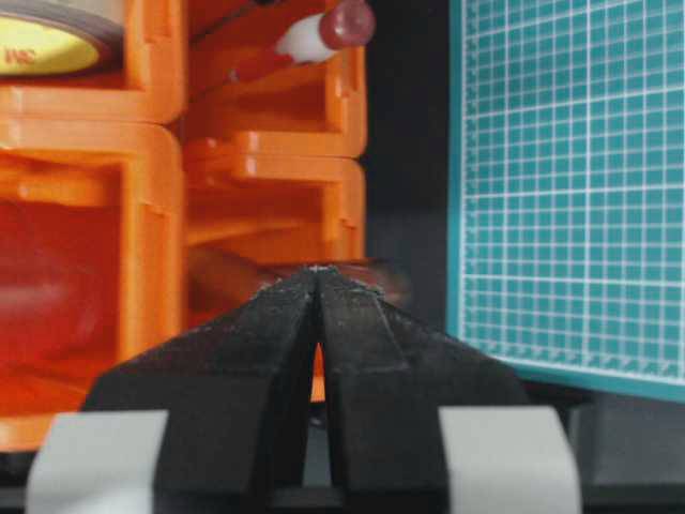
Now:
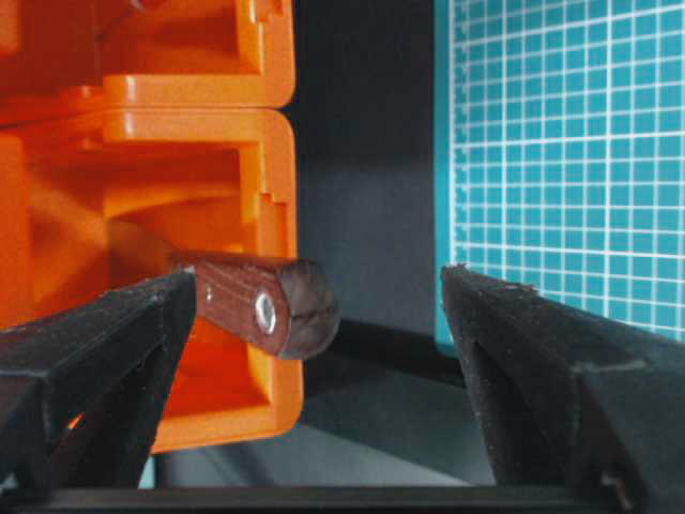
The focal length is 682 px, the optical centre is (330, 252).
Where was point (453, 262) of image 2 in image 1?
[462, 290]
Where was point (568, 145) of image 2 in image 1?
[556, 196]
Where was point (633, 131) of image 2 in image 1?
[606, 186]
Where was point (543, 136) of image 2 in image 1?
[536, 189]
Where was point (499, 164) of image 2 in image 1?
[501, 211]
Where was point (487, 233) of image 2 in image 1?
[491, 268]
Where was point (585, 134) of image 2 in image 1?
[570, 188]
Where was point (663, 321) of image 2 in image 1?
[629, 334]
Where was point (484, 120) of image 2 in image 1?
[489, 176]
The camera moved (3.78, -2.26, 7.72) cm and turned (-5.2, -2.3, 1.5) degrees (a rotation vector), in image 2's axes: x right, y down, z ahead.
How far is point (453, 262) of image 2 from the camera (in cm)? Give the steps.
Match in image 1: (462, 290)
Lens distortion: small
Without the rotation = (462, 290) rotated by (5.2, 2.3, -1.5) degrees = (491, 224)
Shift in x = 491 − 453 = 38 px
Pixels from centre = 491 − 330 = 161 px
Depth = (focal length × move right − pixels from centre × move ahead) ÷ shift = (682 × 3.78 − 161 × 7.72) ÷ 38 = (2577.96 − 1242.92) ÷ 38 = 1335.04 ÷ 38 = 35.1 cm
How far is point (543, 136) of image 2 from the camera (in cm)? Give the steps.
Match in image 1: (536, 189)
Lens distortion: small
Without the rotation = (536, 189) rotated by (5.2, 2.3, -1.5) degrees = (567, 119)
Shift in x = 567 − 543 = 24 px
Pixels from centre = 567 − 330 = 237 px
Depth = (focal length × move right − pixels from centre × move ahead) ÷ shift = (682 × 3.78 − 237 × 7.72) ÷ 24 = (2577.96 − 1829.64) ÷ 24 = 748.32 ÷ 24 = 31.2 cm
